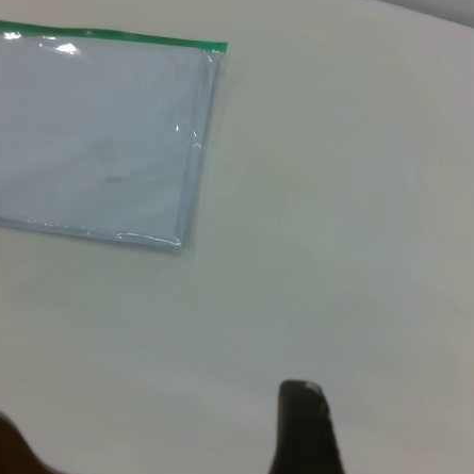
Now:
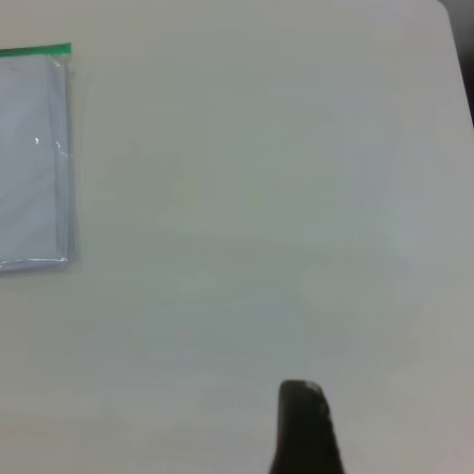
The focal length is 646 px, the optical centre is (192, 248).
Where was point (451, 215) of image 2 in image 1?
out of view
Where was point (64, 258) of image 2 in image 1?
[179, 242]
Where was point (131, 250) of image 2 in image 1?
[243, 250]
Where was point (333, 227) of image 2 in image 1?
[451, 273]
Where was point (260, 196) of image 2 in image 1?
[381, 226]
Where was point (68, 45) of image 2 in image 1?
[224, 44]
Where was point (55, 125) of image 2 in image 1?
[196, 116]
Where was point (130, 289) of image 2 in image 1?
[235, 286]
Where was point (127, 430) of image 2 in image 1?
[206, 420]
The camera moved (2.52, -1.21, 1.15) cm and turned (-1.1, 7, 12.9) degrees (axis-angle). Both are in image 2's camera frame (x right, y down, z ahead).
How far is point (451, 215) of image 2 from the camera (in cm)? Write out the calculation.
In image 1: out of view, so can't triangulate
Estimated depth ~ 56.1 cm
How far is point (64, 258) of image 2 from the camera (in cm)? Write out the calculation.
In image 1: (179, 242)
Lens distortion: small
Corrected for the turn = (179, 242) rotated by (1.1, -7, -12.9) degrees = (98, 242)
Disparity in x = 98 - 64 = 34 px
Pixels from centre = 98 - 192 = -94 px
Depth = (focal length * move right - pixels from centre * move ahead) / disparity = (646 * 2.52 - (-94) * 1.15) / 34 = (1627.92 - (-108.1)) / 34 = 1736.02 / 34 = 51.1 cm
